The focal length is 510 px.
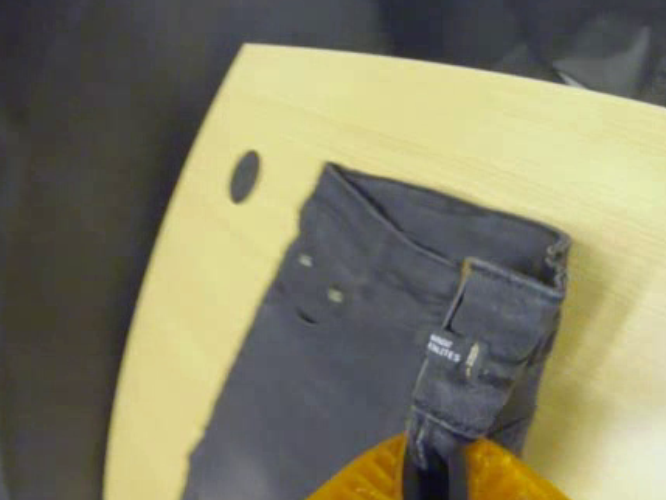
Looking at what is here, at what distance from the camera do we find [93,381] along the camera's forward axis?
25.05 inches

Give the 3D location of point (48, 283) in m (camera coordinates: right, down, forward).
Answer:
(-0.357, 0.049, 0.545)

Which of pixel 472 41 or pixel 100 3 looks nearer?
pixel 100 3

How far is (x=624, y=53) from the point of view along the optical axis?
0.780m

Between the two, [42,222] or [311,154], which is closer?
[311,154]

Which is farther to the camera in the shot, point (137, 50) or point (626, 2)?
point (626, 2)

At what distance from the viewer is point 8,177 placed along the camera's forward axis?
0.462m

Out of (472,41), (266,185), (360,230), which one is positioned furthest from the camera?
(472,41)

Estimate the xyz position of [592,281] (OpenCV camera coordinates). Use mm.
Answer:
(116, 17, 201)

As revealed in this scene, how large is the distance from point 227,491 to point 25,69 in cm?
51.0

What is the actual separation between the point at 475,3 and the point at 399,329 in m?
0.743

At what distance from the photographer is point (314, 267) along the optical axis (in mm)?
350

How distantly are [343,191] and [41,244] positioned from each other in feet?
1.335

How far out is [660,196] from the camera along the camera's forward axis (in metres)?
0.181

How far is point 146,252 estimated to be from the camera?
0.624m

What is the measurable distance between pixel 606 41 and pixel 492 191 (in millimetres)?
792

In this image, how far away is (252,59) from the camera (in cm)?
52.3

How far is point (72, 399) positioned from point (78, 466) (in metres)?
0.163

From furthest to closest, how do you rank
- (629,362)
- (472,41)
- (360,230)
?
(472,41) → (360,230) → (629,362)

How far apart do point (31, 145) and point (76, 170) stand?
68 millimetres

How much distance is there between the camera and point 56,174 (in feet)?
1.653

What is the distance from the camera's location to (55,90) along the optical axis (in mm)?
463

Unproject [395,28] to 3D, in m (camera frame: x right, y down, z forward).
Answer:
(0.080, -0.374, 0.670)
